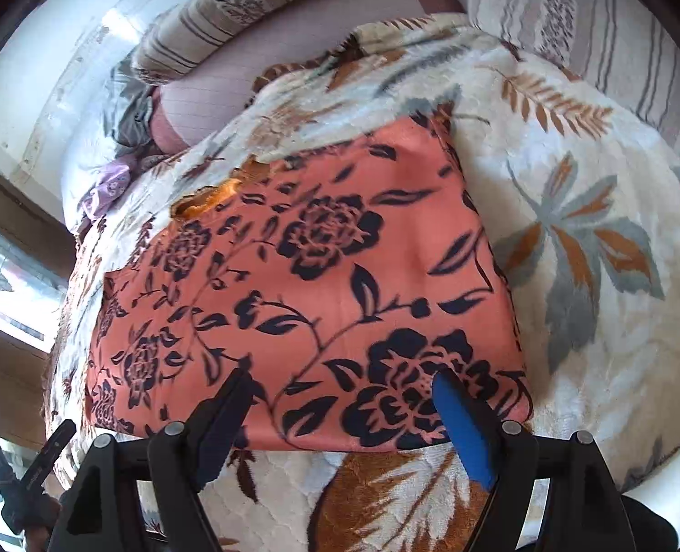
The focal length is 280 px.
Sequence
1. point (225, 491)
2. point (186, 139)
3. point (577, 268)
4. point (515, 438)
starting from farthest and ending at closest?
point (186, 139), point (225, 491), point (577, 268), point (515, 438)

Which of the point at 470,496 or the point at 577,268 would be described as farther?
the point at 577,268

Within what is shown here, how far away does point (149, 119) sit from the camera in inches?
20.06

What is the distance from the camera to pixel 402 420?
115 millimetres

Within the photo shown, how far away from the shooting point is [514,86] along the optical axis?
8.81 inches

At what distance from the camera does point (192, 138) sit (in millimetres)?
549

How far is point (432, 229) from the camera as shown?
6.08 inches

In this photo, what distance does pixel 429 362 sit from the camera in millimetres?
127

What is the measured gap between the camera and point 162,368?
186mm

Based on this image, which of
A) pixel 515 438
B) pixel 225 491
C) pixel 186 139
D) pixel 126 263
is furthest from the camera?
pixel 186 139

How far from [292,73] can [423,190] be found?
0.463 metres

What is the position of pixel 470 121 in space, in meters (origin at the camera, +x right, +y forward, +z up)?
(0.123, 0.216, 0.149)

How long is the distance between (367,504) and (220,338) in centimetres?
14.2

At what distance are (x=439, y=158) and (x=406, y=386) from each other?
15.3 cm

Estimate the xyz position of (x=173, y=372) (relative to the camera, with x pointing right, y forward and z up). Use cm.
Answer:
(-12.8, 17.8, -7.2)

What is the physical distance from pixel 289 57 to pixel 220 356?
0.553m

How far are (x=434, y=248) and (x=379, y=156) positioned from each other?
0.331 ft

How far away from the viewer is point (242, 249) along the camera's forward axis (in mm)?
224

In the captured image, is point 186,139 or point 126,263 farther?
point 186,139

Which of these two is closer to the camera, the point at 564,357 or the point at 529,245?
the point at 564,357

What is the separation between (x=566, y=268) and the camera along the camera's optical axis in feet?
0.412

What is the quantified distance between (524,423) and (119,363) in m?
0.348

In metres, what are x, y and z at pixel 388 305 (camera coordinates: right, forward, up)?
(0.026, 0.148, -0.016)
